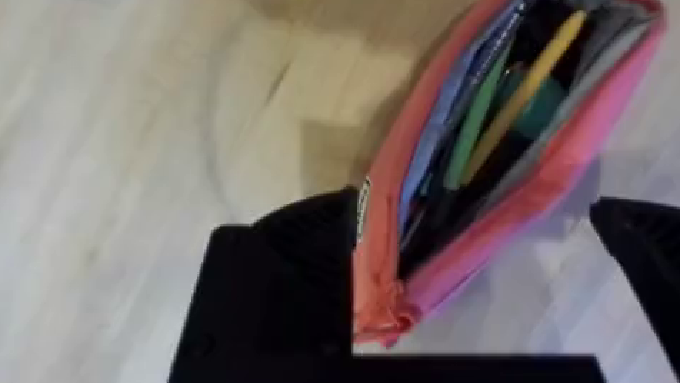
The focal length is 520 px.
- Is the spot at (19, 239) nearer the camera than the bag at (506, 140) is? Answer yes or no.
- No.
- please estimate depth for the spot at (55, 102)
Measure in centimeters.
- Around 34.7 cm.
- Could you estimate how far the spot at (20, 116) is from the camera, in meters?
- Around 0.351 m.
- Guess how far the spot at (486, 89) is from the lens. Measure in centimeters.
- Around 28.2 cm.
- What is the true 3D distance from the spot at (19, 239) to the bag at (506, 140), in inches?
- Around 13.0 in.
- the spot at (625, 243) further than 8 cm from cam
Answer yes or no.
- Yes.
